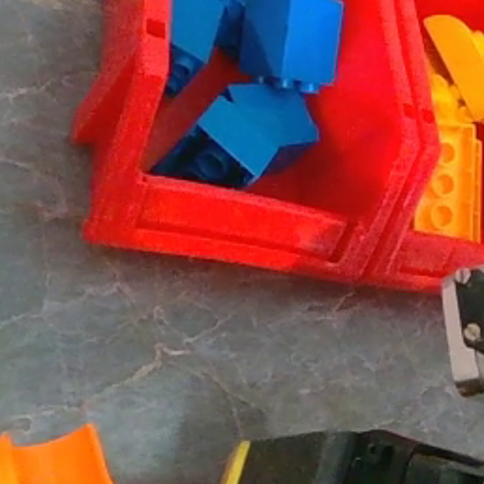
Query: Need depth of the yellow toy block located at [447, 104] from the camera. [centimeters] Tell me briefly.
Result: I'd say 38.4cm.
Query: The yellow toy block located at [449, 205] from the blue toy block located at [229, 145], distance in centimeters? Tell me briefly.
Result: Estimated: 13.5cm.
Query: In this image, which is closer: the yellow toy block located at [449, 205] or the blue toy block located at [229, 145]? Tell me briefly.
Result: That's the blue toy block.
